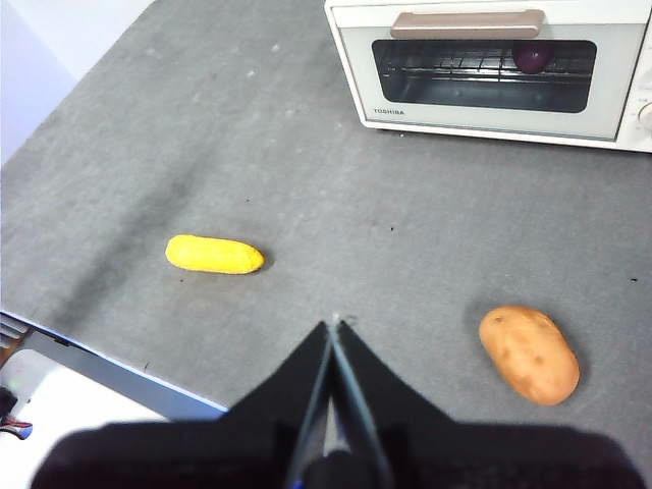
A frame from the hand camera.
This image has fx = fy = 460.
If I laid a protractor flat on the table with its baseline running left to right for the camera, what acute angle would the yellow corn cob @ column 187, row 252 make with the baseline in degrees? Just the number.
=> 16
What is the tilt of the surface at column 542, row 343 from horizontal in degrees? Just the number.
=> 11
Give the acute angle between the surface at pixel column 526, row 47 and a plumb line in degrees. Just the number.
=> 0
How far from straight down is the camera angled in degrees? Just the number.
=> 36
